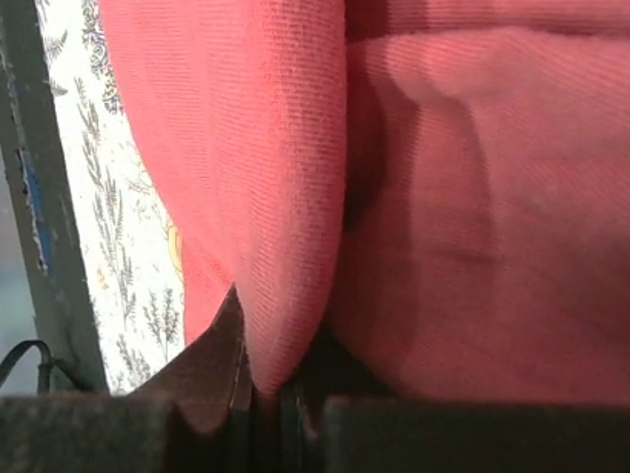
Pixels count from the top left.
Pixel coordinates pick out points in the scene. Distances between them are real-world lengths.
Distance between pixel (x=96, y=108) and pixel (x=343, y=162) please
7.0 inches
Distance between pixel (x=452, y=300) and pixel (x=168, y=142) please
3.0 inches
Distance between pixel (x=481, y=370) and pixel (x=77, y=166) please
8.7 inches
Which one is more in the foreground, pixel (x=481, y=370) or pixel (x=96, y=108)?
Pixel (x=481, y=370)
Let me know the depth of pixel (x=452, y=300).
3.8 inches
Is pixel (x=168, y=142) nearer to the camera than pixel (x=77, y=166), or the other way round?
Pixel (x=168, y=142)
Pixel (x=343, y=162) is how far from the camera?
3.4 inches
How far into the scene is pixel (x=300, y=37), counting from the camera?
3.1 inches
